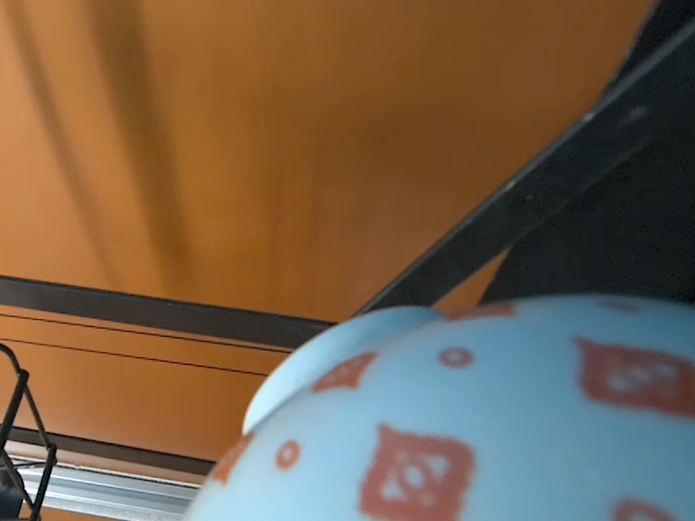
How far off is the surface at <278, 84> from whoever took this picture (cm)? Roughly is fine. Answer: Maybe 21 cm.
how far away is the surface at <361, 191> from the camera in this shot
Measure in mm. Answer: About 253 mm.
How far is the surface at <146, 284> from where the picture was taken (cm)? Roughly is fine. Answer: About 30 cm.
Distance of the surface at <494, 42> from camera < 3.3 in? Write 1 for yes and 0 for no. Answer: 0
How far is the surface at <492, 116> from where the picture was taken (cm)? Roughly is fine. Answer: Close to 23 cm.
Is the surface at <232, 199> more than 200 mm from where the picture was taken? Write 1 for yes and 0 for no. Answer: 1
